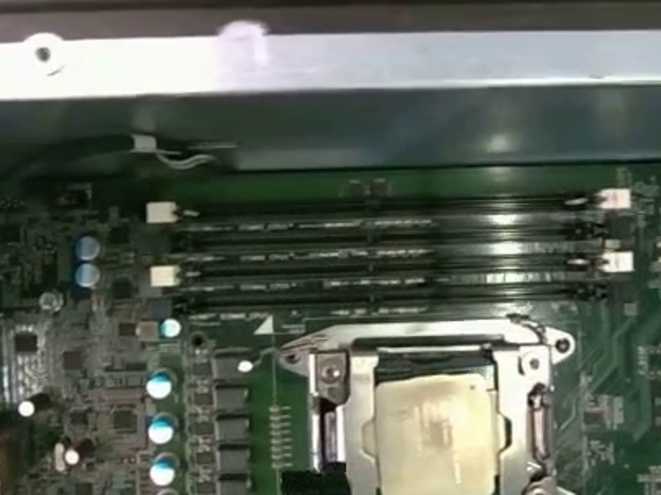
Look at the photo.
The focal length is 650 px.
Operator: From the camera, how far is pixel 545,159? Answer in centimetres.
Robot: I'd say 21.7 centimetres.
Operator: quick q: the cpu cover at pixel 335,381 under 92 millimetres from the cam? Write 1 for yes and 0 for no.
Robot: 0
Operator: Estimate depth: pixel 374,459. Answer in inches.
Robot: 8.6 inches, roughly.
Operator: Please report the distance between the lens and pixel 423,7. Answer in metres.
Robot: 0.076 metres.
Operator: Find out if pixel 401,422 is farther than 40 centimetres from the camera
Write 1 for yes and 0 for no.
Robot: 0
